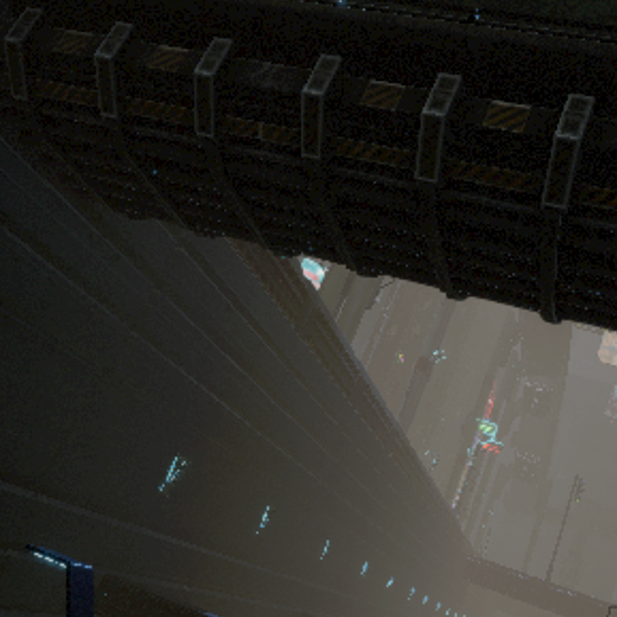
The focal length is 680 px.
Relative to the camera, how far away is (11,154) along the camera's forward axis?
1032 cm

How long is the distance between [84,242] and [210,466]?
23.4ft

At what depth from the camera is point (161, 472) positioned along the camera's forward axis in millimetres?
15211

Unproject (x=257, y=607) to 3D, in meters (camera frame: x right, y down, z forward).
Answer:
(-1.42, 9.05, 20.54)

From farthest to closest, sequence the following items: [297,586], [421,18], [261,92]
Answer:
[297,586] > [261,92] > [421,18]

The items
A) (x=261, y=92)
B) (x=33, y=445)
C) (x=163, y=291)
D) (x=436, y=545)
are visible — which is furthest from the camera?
(x=436, y=545)

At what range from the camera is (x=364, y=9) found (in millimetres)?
7545

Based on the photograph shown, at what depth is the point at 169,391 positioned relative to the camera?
14478 millimetres

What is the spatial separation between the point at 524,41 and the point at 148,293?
858 centimetres

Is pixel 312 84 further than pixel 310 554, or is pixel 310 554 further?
pixel 310 554

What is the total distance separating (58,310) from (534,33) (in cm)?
824

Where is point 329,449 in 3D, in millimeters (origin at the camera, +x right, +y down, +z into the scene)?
(849, 4787, 22920)

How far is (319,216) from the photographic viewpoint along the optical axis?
28.5 feet

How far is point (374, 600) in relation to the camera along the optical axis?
1307 inches

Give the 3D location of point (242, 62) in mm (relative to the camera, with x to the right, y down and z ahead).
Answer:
(-635, -2667, 8047)

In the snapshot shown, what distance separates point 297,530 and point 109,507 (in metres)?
9.79

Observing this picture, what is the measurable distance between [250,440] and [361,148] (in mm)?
11859

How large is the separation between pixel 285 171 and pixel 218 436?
31.9 ft

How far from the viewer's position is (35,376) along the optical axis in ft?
38.6

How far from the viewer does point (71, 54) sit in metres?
8.96

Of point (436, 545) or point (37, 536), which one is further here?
point (436, 545)

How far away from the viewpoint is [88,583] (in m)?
6.72

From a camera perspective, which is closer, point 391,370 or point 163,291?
point 163,291
